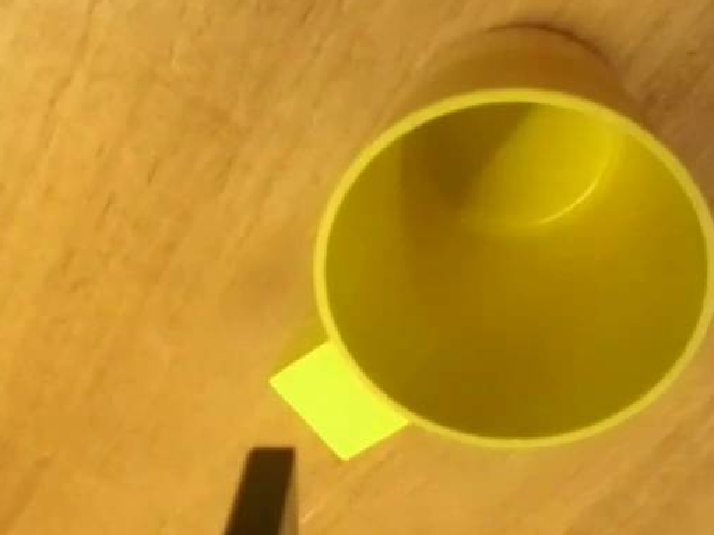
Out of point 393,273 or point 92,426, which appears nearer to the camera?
point 393,273

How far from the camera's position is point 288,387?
0.928 ft

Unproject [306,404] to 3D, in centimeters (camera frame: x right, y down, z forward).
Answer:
(-1.4, 3.8, 28.4)

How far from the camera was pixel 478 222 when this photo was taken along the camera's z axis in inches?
10.76

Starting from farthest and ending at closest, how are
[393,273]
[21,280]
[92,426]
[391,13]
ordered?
[92,426]
[21,280]
[391,13]
[393,273]

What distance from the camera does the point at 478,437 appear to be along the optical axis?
0.701 feet

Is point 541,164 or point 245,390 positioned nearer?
point 541,164

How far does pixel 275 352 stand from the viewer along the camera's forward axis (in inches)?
12.35

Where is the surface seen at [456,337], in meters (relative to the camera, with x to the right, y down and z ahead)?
(0.023, 0.016, 0.237)

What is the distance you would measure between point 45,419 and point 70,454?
0.015 meters

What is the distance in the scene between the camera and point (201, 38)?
0.894ft

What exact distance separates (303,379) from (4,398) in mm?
118

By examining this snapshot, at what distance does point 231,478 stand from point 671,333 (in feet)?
0.591

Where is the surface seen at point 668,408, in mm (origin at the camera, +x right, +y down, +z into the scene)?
(93, 42, 302)

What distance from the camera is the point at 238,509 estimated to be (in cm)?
13.3

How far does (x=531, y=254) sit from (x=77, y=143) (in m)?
0.129

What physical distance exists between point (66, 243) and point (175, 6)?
8.1 centimetres

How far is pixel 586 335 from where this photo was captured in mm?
231

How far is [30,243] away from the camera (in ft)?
1.013

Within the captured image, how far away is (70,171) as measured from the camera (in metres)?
0.296

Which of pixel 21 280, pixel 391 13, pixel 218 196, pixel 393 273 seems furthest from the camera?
pixel 21 280

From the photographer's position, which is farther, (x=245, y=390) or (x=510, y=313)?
(x=245, y=390)

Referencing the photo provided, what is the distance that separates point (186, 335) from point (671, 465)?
0.509 ft
